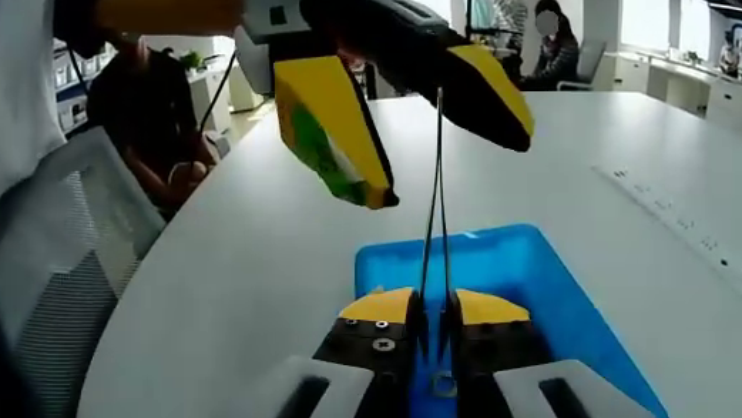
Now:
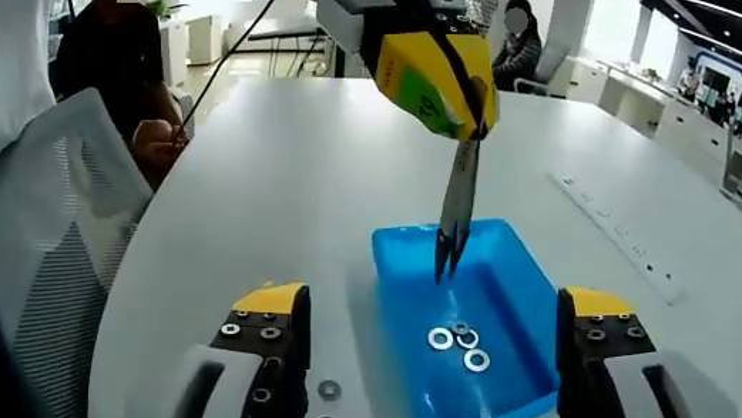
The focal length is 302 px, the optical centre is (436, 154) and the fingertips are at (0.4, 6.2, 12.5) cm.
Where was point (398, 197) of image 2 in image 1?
[427, 208]
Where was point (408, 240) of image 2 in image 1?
[405, 255]
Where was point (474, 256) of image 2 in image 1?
[501, 266]
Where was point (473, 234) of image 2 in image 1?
[492, 244]
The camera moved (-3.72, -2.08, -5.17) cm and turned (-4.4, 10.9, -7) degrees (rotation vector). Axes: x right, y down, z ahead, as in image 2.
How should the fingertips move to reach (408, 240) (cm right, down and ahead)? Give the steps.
Same point in image 1: (405, 255)
Lens distortion: small
Without the rotation = (405, 255) rotated by (4.4, -10.9, 7) degrees = (335, 225)
Parallax in x = 335 − 408 = -73 px
Pixels from centre = 335 − 436 = -101 px
Depth = (focal length × move right − pixels from centre × move ahead) ÷ parallax = (302 × (-3.72) − (-101) × (-5.17)) ÷ (-73) = (-1123.44 − 522.17) ÷ (-73) = -1645.61 ÷ (-73) = 22.5 cm
Right of the camera ≈ -2.2 cm
Down from the camera ≈ 6.6 cm
Offset = (right, down, depth) − fingertips = (-2.2, 6.6, 22.5) − (0.4, 6.2, 12.5) = (-2.6, 0.4, 10.0) cm
Between the fingers? no
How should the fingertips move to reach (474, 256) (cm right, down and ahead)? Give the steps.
Same point in image 1: (501, 266)
Lens distortion: small
Without the rotation = (501, 266) rotated by (4.4, -10.9, 7) degrees = (430, 242)
Parallax in x = 430 − 474 = -44 px
Pixels from centre = 430 − 436 = -6 px
Depth = (focal length × move right − pixels from centre × move ahead) ÷ parallax = (302 × (-3.72) − (-6) × (-5.17)) ÷ (-44) = (-1123.44 − 31.02) ÷ (-44) = -1154.46 ÷ (-44) = 26.2 cm
Right of the camera ≈ 3.5 cm
Down from the camera ≈ 9.2 cm
Offset = (right, down, depth) − fingertips = (3.5, 9.2, 26.2) − (0.4, 6.2, 12.5) = (3.1, 3.0, 13.7) cm
Between the fingers? no
